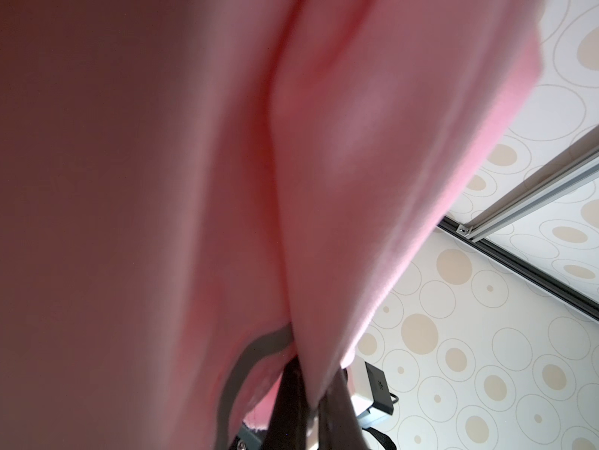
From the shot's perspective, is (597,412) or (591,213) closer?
(591,213)

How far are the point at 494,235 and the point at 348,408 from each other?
0.856 metres

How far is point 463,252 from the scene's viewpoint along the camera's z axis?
0.764 m

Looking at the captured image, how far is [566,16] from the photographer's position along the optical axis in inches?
11.16

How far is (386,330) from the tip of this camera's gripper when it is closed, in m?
0.736

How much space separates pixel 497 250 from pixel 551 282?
0.155 meters

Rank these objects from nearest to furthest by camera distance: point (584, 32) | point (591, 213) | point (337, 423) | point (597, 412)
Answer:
point (337, 423), point (584, 32), point (591, 213), point (597, 412)

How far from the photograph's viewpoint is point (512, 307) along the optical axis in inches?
27.79

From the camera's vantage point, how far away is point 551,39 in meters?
0.307

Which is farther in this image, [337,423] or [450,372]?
[450,372]

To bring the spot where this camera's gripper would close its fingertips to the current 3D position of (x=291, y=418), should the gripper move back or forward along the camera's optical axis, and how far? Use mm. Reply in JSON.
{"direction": "back", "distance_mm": 31}

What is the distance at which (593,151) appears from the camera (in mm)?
372

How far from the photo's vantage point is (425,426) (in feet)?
2.171

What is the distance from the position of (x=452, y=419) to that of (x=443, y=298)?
0.295 metres

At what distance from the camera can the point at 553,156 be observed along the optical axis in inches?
16.91

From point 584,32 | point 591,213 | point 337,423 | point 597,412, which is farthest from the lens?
point 597,412

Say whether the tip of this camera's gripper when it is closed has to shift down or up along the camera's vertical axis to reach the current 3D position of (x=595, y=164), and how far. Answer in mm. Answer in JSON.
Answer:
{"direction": "up", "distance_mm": 140}

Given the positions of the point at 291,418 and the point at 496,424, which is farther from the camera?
the point at 496,424

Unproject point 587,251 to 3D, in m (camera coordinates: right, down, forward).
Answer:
(0.660, 0.057, 0.539)

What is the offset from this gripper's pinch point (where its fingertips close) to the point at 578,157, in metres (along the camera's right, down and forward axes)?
(0.475, -0.158, 0.309)

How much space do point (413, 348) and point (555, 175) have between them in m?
0.525

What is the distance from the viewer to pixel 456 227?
2.566ft

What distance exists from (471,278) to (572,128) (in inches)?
18.91

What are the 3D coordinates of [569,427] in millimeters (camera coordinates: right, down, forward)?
(702, 491, 613)

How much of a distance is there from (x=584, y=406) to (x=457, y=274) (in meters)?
0.421

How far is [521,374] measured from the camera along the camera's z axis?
65.9 centimetres

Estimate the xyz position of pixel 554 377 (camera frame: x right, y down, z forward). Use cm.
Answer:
(69.6, 38.8, 64.6)
